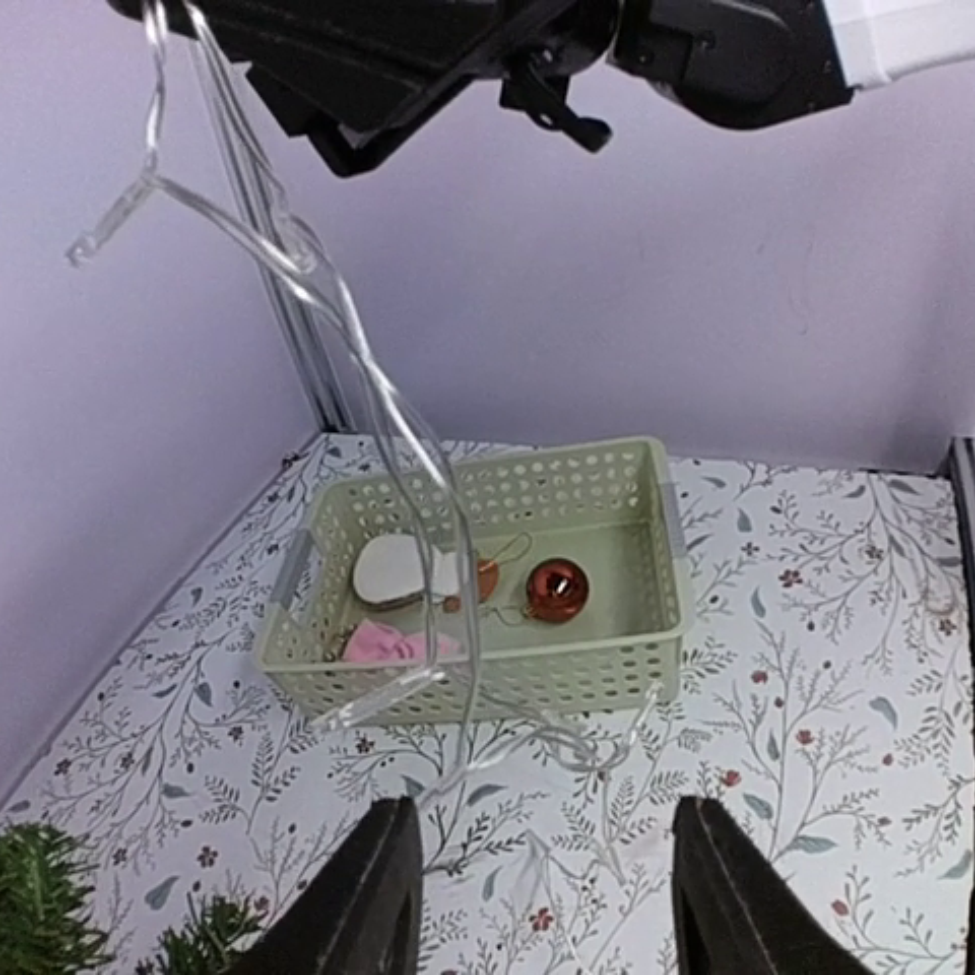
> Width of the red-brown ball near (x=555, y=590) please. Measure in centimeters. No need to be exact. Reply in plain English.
Width-wise, the red-brown ball near (x=555, y=590) comes in at 4 cm.
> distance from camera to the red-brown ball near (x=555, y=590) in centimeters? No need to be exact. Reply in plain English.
The red-brown ball near (x=555, y=590) sits 50 cm from the camera.
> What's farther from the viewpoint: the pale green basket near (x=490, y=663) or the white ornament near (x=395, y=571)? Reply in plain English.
In terms of distance to the camera, between the pale green basket near (x=490, y=663) and the white ornament near (x=395, y=571) the larger belongs to the white ornament.
